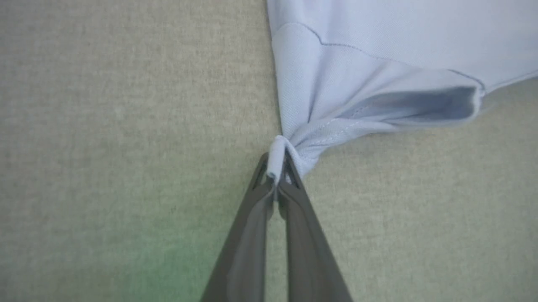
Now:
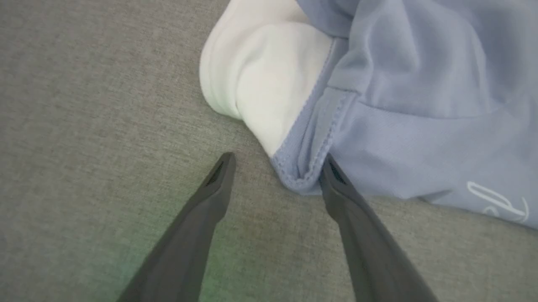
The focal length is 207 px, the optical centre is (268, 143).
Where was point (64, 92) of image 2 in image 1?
[54, 214]
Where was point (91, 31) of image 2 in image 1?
[44, 135]
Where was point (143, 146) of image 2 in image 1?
[162, 236]
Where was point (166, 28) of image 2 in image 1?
[126, 103]
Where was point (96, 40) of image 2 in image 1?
[56, 144]
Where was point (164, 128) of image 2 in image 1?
[174, 210]
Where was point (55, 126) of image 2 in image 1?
[64, 253]
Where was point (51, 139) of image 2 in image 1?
[68, 267]
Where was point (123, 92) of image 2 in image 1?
[116, 191]
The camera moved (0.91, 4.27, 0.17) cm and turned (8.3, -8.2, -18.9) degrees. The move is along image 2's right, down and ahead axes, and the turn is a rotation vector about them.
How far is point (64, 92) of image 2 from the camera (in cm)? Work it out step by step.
In image 1: (54, 214)
Lens distortion: too large to triangulate
Depth by eye ≈ 10.4 cm
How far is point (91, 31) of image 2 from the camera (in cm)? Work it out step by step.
In image 1: (44, 135)
Lens distortion: too large to triangulate
Depth by eye ≈ 11.6 cm
